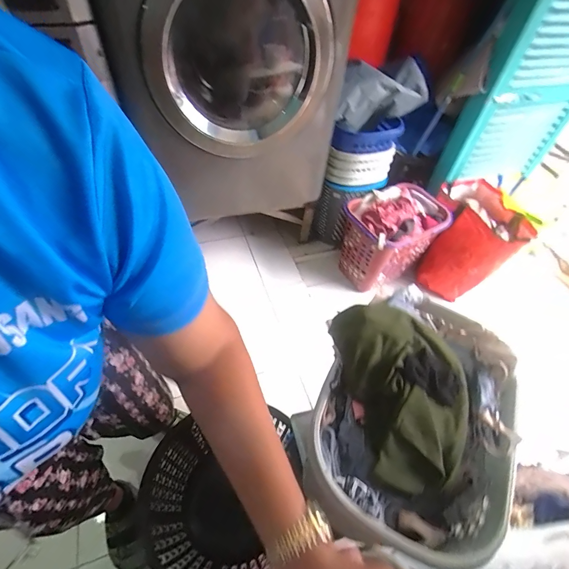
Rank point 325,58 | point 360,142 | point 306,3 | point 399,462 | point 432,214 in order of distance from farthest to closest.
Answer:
point 432,214
point 360,142
point 325,58
point 306,3
point 399,462

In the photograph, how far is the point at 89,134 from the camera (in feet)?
0.548

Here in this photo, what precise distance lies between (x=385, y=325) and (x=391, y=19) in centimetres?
133.2

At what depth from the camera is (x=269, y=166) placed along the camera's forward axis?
1488mm

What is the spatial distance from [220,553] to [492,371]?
0.903 meters

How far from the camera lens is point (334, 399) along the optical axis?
58.1 centimetres

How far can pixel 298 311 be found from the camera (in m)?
1.558

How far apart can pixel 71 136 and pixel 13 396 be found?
0.154 m

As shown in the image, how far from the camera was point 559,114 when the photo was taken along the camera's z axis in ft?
5.021

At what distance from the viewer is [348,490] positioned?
478mm

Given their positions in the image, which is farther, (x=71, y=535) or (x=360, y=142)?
(x=360, y=142)

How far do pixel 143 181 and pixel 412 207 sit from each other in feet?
4.813

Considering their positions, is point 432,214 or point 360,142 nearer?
point 360,142

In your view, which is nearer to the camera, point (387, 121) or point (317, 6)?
point (317, 6)

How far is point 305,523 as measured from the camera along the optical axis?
0.968 feet

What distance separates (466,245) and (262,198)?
3.084ft

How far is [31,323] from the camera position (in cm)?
19.2

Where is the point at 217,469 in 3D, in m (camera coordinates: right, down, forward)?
(-0.231, 0.639, 1.147)

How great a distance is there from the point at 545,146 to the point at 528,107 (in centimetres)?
28.4

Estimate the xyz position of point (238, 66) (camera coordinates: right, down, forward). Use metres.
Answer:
(-0.171, -0.812, 1.233)

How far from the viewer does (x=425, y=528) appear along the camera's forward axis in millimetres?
507

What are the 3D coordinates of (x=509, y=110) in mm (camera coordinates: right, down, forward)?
(988, -768, 1457)

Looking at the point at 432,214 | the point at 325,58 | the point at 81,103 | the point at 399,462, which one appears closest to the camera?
the point at 81,103
